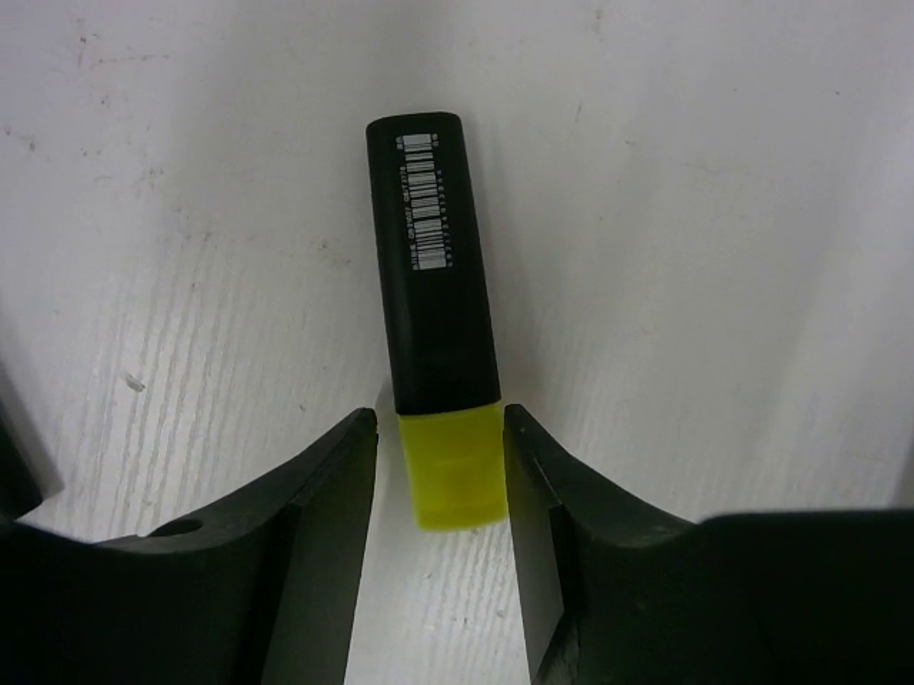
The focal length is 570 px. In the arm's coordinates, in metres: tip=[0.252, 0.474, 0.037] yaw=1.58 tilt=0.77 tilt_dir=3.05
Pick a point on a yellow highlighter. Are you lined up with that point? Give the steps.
Yellow highlighter: at (426, 231)
Going straight down, the gripper lands at: (439, 419)
Gap right in the picture ≈ -0.004 m
Gap up in the picture ≈ 0.048 m
Picture right, in the arm's axes = (cos(yaw), sin(yaw)) = (cos(1.58), sin(1.58)) = (-0.009, 1.000)
Picture up, in the arm's axes = (-sin(yaw), cos(yaw)) = (-1.000, -0.009)
Move = gap right × picture right + gap up × picture up = -0.004 × (-0.009, 1.000) + 0.048 × (-1.000, -0.009) = (-0.048, -0.004) m
New position = tip + move = (0.252, 0.474) + (-0.048, -0.004) = (0.204, 0.470) m
Distance to move = √((-0.048)² + (-0.004)²) = 0.048 m
Lined up (within 0.02 m)? 0.048 ≥ 0.02, so no
